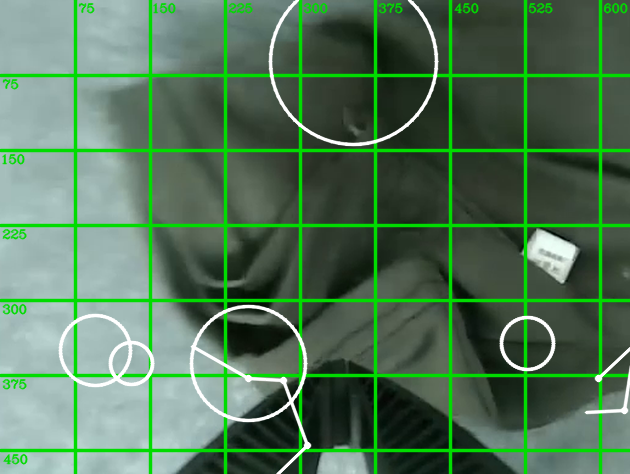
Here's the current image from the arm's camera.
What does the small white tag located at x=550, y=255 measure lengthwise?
0.6 inches.
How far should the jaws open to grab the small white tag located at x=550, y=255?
0.4 inches.
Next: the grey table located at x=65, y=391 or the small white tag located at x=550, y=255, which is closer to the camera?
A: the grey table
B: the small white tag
B
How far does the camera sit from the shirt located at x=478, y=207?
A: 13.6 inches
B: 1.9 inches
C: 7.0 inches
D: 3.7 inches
C
